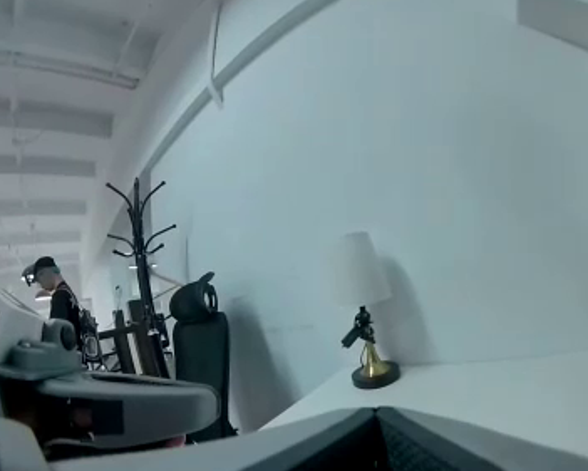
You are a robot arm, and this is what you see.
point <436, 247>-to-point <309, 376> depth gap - 28 centimetres
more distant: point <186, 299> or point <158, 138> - point <158, 138>
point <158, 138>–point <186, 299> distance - 145 centimetres
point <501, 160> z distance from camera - 47 centimetres
